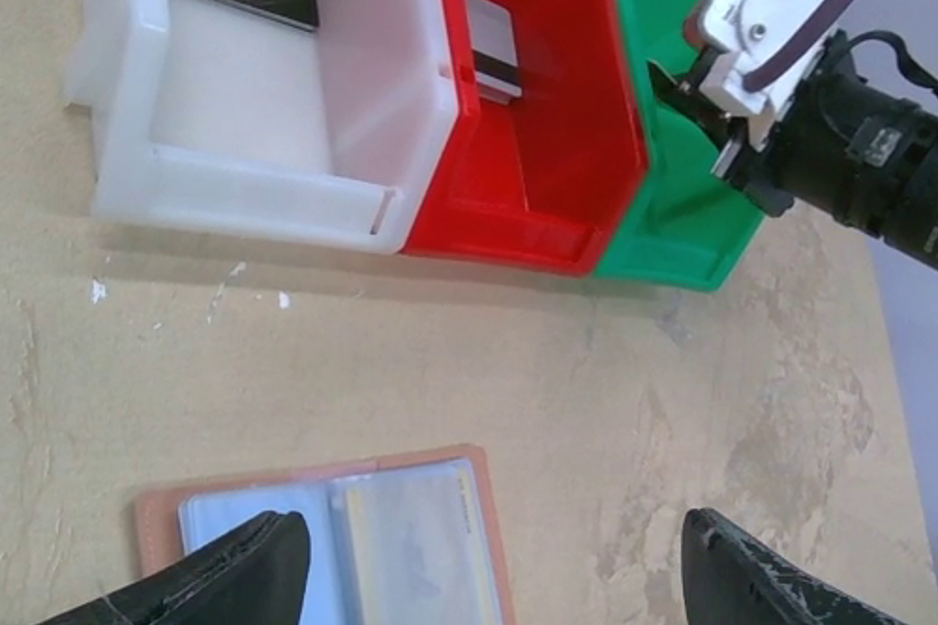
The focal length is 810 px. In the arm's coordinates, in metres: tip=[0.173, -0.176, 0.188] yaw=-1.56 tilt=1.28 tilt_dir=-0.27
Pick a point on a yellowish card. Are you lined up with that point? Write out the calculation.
Yellowish card: at (424, 564)
Where the gripper would land if lowered straight down: (150, 596)
Gap right in the picture ≈ 0.102 m
Gap up in the picture ≈ 0.019 m
Picture right, in the arm's axes = (cos(yaw), sin(yaw)) = (cos(-1.56), sin(-1.56)) = (0.011, -1.000)
Picture up, in the arm's axes = (-sin(yaw), cos(yaw)) = (1.000, 0.011)
Move = gap right × picture right + gap up × picture up = 0.102 × (0.011, -1.000) + 0.019 × (1.000, 0.011) = (0.020, -0.102) m
New position = tip + move = (0.173, -0.176) + (0.020, -0.102) = (0.193, -0.278) m
Distance to move = √(0.020² + (-0.102)²) = 0.104 m
Lined up (within 0.02 m)? 0.104 ≥ 0.02, so no
